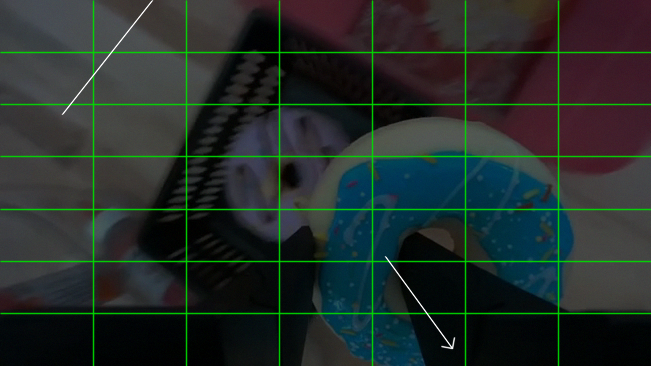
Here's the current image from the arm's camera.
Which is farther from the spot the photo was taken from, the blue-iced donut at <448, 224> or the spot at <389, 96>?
The spot at <389, 96>.
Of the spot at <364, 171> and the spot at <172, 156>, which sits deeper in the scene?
The spot at <172, 156>.
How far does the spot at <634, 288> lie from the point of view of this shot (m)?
0.183 metres.
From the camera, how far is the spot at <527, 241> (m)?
0.092 metres.
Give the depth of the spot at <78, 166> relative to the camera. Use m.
0.266 metres.
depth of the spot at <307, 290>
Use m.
0.086 metres.
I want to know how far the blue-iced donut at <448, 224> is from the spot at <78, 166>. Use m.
0.293 metres.
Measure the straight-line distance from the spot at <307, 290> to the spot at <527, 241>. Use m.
0.063 metres.
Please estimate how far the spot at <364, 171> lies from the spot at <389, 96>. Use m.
0.092 metres.
